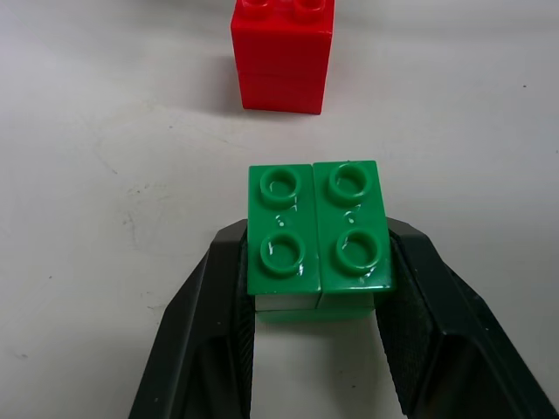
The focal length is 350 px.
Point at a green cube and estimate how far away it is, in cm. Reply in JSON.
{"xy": [284, 275], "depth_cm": 7.3}
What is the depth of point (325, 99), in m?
0.137
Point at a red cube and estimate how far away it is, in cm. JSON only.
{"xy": [282, 37], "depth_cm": 10.2}
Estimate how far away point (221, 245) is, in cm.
7.6
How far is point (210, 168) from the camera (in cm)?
12.6
